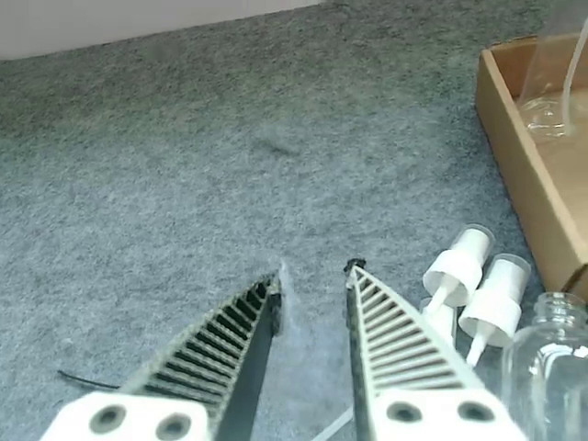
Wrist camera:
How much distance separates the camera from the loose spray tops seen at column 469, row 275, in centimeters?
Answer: 19.5
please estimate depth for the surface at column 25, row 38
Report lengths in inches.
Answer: 17.6
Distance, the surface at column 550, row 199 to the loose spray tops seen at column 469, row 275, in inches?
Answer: 1.9
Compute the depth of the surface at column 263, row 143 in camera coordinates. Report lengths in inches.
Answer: 12.0
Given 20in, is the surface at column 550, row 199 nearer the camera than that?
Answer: yep
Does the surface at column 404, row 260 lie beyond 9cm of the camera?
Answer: yep
